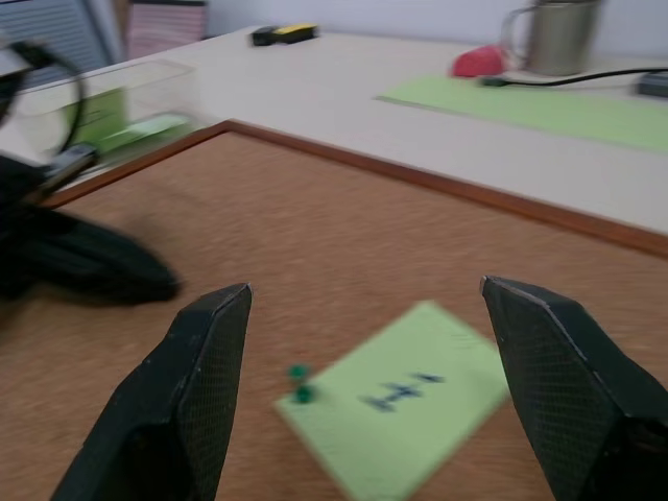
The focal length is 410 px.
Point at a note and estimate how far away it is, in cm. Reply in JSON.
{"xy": [395, 407], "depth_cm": 13.8}
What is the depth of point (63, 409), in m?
0.149
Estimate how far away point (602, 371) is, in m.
0.062
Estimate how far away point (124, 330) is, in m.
0.178
